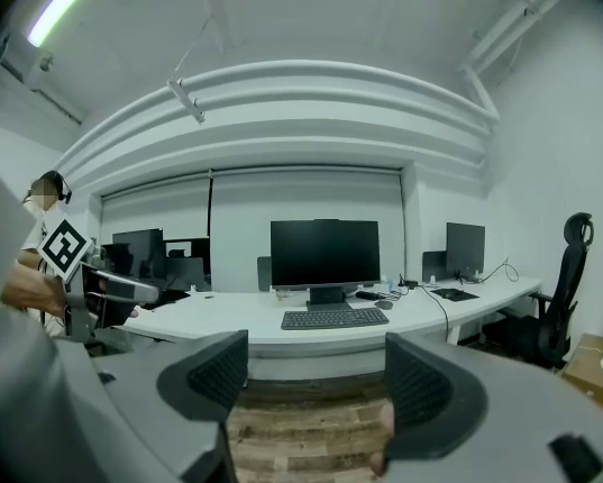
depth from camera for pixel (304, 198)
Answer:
around 4.8ft
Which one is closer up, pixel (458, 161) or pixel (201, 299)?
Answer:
pixel (201, 299)
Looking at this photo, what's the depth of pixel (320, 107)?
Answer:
around 3.8ft
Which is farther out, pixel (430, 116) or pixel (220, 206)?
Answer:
pixel (220, 206)
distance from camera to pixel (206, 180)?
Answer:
around 4.8ft
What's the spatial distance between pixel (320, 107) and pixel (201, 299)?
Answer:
around 5.4ft
